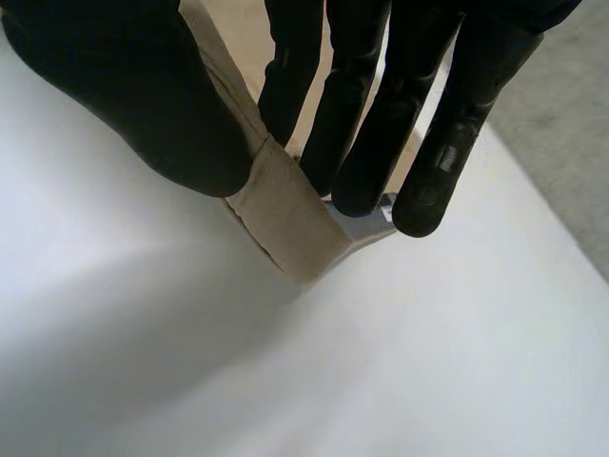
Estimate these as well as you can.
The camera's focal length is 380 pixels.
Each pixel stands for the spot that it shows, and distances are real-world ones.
Query: Point [542, 397] to point [470, 200], how far? Spell it out.
Result: Two hundred seventy-five millimetres
Query: How far would I have to move to get from point [557, 29] to point [488, 139] in a straight line? Spell it out.
Result: One hundred eighty-six millimetres
Query: So is point [470, 200] further from the camera than 400 millimetres, would you say?
Result: Yep
Query: I'd like to know the distance between point [535, 220] and point [562, 64]. Spell it out.
Result: Two hundred fifty millimetres
Query: In this picture, how far from the camera is point [505, 183]? Spell it out.
Result: Six hundred twenty-three millimetres
